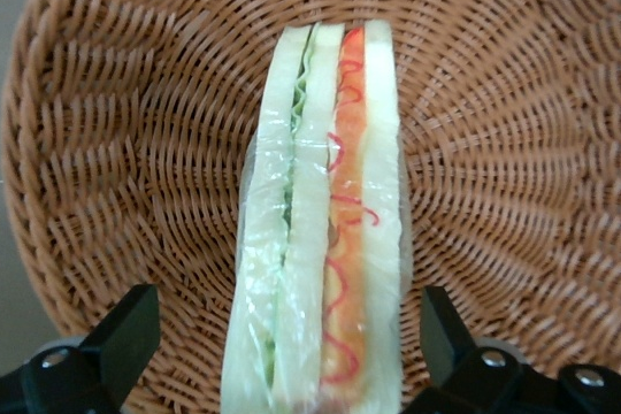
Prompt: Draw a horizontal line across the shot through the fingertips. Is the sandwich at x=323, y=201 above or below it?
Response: In the shot, the sandwich at x=323, y=201 is above the fingertips.

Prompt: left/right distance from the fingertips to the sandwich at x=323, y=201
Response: To be in line with the sandwich at x=323, y=201, the fingertips should slide 1.1 cm right.

